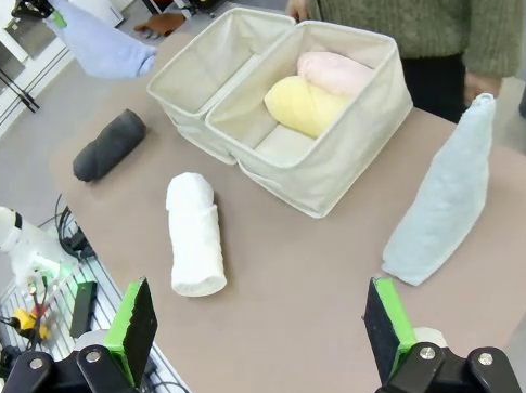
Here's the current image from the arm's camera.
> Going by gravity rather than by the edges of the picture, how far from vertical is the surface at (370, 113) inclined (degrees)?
3°
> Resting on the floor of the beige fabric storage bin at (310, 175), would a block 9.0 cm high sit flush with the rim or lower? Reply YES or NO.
YES
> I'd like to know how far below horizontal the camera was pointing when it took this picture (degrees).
51°
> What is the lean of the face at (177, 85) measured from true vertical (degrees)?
2°
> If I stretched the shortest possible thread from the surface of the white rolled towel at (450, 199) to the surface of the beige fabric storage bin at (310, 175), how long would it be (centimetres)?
11.8 cm
